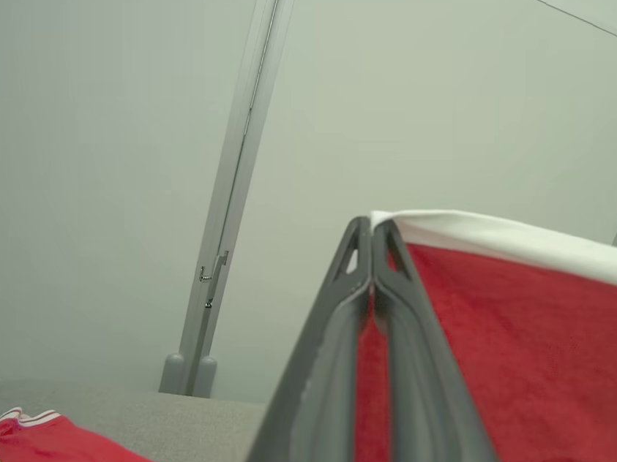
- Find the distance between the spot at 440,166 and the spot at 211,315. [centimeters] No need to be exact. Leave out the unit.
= 59
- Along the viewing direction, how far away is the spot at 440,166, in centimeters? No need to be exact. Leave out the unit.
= 74
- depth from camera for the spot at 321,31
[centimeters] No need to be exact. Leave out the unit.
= 67
